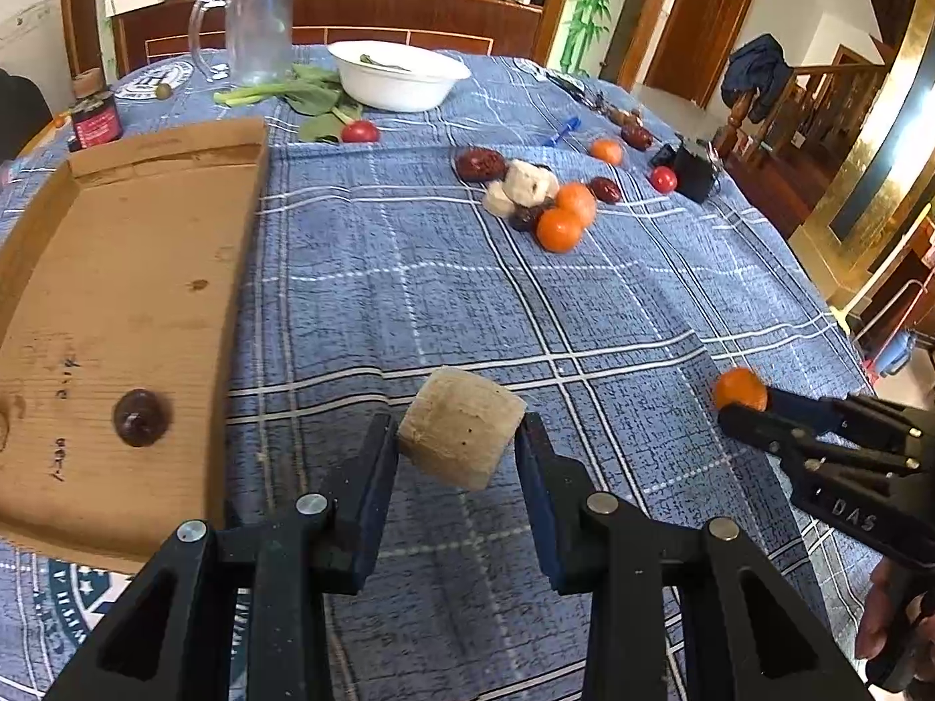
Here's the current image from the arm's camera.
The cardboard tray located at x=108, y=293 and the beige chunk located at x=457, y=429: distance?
23.3cm
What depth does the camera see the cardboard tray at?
18.6cm
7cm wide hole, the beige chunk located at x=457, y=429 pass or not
yep
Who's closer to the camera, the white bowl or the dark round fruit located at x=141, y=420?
the dark round fruit
